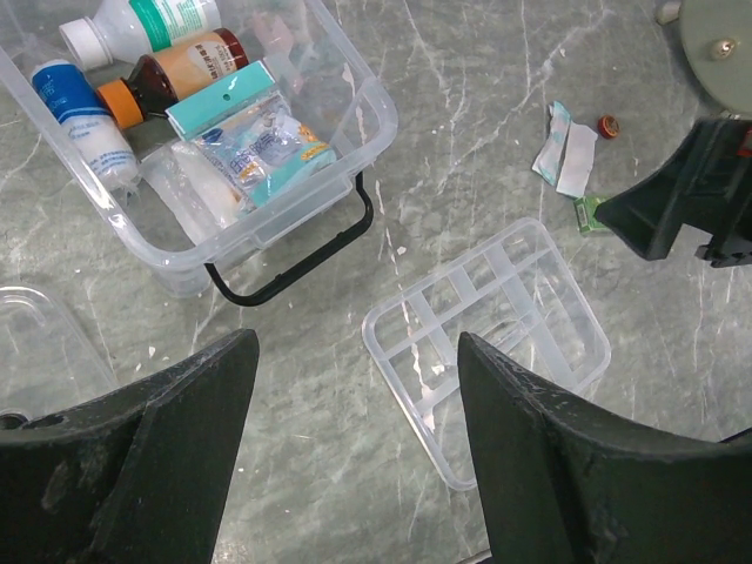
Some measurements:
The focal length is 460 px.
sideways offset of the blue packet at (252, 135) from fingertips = 88 mm to the left
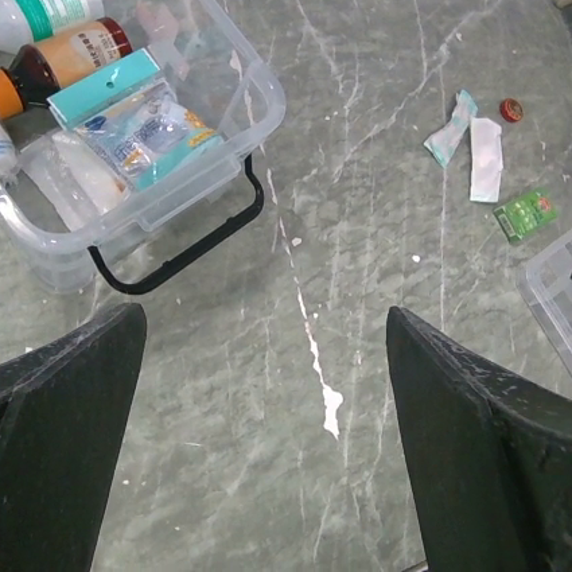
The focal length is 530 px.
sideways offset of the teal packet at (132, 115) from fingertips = 106 mm to the left
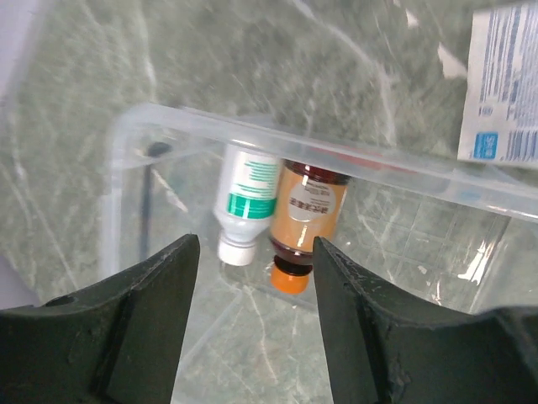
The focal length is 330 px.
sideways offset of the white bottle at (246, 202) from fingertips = 16 mm to the left
